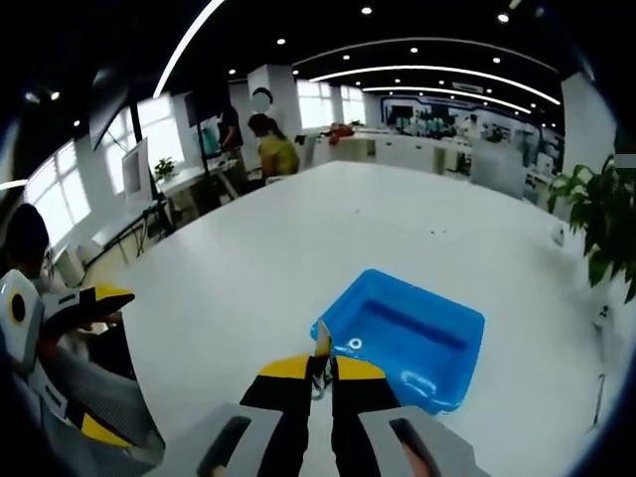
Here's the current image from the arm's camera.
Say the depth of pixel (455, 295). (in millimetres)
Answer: 278 mm.
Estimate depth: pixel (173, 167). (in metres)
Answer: 2.229 m.
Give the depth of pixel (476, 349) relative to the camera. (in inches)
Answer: 6.1 in.
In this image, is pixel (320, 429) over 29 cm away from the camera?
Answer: Nope.
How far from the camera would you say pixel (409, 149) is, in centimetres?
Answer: 217.2 cm.
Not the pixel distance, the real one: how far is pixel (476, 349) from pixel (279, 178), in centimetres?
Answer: 169.4 cm.
